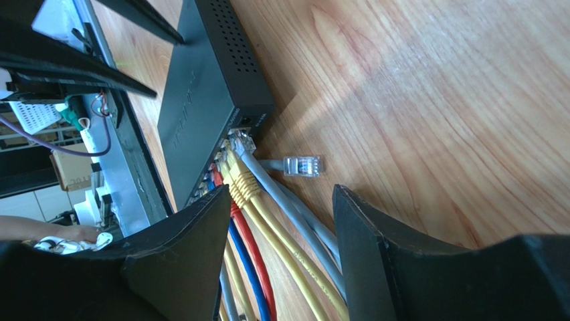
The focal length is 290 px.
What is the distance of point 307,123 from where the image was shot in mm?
164

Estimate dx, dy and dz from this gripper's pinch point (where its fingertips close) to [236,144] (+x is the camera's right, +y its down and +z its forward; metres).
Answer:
(-0.026, -0.026, 0.020)

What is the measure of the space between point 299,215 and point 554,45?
124mm

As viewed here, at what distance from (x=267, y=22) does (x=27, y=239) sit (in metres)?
1.029

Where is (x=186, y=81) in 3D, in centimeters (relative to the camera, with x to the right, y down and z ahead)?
(-6.7, -5.4, 20.1)

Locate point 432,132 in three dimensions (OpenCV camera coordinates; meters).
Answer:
(0.059, -0.010, 0.113)

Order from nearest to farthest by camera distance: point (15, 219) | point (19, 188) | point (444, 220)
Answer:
point (444, 220) → point (15, 219) → point (19, 188)

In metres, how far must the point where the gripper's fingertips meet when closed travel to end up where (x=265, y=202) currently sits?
0.048

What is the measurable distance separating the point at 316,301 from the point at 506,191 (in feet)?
0.353

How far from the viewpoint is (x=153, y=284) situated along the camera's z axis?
0.063m

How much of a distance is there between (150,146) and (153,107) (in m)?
0.077

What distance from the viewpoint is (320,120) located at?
15.6 cm

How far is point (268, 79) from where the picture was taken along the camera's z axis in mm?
181

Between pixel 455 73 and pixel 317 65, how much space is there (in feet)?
0.217

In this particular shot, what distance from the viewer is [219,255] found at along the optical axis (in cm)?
12.4

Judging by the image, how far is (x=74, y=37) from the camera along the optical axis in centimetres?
65.3

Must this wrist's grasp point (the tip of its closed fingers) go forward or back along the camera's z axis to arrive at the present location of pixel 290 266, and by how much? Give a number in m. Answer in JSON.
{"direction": "forward", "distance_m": 0.019}

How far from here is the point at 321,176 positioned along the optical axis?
0.166m

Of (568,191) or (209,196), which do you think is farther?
(209,196)

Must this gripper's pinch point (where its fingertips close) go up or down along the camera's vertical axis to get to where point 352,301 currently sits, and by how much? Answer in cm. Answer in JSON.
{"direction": "down", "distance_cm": 3.4}

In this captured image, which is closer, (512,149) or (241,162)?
(512,149)

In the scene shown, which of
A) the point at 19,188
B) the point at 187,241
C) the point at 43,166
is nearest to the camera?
the point at 187,241

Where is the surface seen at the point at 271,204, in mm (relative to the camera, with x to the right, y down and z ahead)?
(-7, 31, 195)

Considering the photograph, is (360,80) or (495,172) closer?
(495,172)

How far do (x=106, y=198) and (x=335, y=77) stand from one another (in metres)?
0.974

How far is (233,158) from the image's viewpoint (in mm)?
174

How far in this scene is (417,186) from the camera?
4.84 inches
